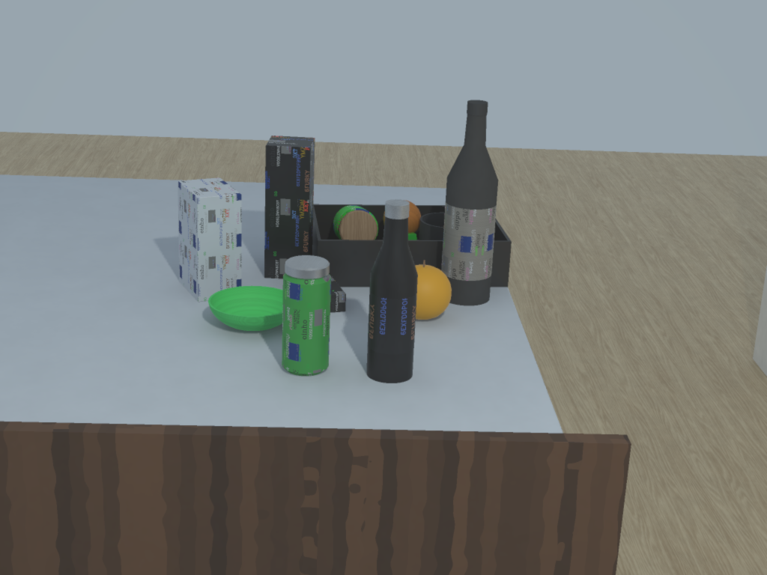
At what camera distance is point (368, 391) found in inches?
62.01

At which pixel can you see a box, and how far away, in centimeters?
(209, 236), 182.4 centimeters

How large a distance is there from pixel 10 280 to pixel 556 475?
40.44 inches

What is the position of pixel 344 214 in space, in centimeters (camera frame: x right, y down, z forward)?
(-6.1, -11.5, 197.3)

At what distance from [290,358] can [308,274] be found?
4.61 inches

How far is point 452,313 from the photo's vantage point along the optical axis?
1.850 metres

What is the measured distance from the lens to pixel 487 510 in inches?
48.14

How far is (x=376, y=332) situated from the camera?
158.7 cm

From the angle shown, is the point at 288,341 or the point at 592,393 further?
the point at 592,393

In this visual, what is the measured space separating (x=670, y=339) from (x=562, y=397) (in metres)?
0.622

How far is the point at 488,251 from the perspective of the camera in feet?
6.125

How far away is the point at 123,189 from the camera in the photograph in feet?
7.896

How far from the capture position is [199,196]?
180.2 centimetres

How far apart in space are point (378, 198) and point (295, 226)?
511 millimetres

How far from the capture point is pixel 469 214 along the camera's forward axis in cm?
183.4

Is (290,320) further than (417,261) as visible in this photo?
No

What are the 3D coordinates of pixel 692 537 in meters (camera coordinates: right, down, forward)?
(0.697, 0.565, 2.832)

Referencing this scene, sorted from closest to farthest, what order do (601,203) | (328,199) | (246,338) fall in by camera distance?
(246,338) → (328,199) → (601,203)
